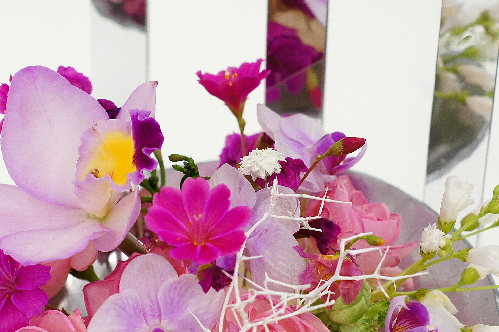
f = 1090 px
What's the length of the vector from the purple orchid at (62, 171) to the flower arrangement at (211, 302)?
Options: 0.056 meters | 0.099 meters | 0.173 meters
0.099 meters
How much is the width of the purple orchid at (62, 171)?
Options: 0.104 meters | 0.213 meters
0.104 meters
What's the distance to the flower arrangement at (211, 302) from the camera position?
Options: 0.486 meters | 0.713 meters | 1.045 meters | 0.332 meters
0.486 meters
